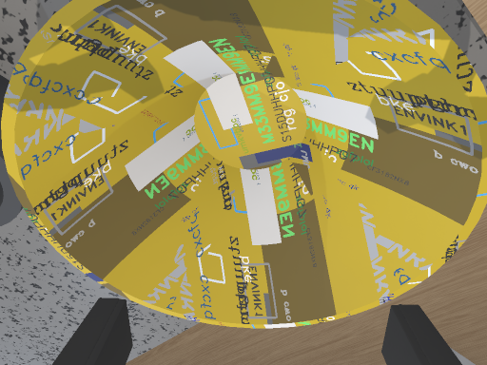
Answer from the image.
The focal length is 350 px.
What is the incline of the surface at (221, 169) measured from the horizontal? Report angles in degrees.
approx. 49°
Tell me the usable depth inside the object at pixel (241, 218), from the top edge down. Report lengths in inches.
approx. 3.2 inches
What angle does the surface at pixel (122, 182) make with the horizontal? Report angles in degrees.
approx. 51°
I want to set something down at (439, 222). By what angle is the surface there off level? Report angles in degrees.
approx. 56°
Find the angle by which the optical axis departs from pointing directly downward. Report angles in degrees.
approx. 41°
